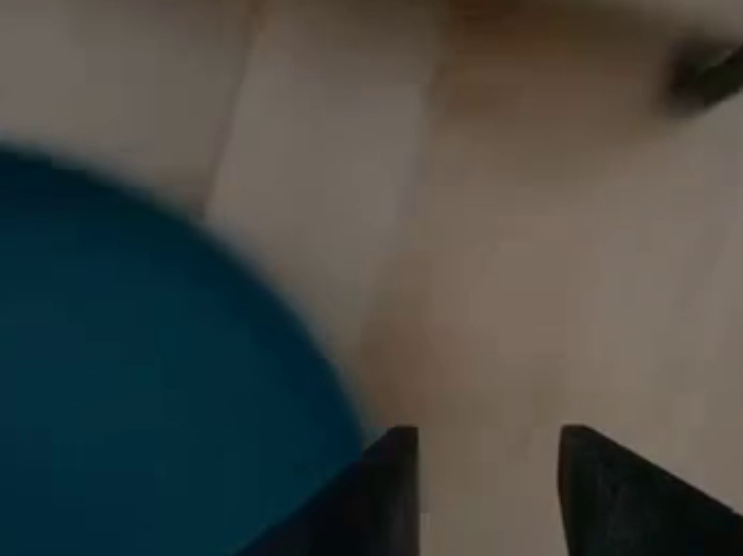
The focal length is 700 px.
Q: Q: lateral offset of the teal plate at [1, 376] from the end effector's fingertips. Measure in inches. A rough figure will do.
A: Maybe 5 in left.
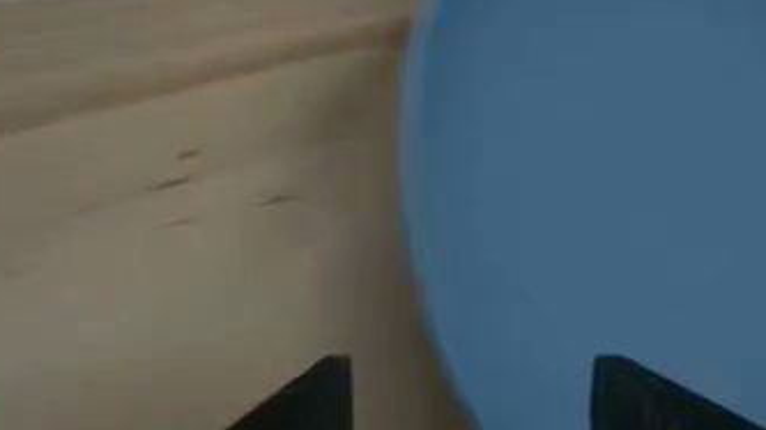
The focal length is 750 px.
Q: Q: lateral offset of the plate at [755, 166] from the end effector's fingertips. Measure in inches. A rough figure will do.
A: Maybe 3 in right.
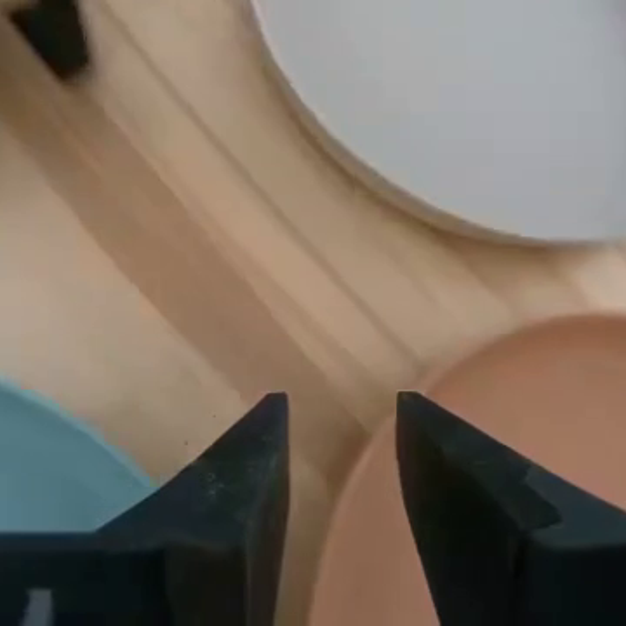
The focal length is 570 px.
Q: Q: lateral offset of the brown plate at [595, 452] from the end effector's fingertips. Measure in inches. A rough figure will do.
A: Maybe 4 in right.
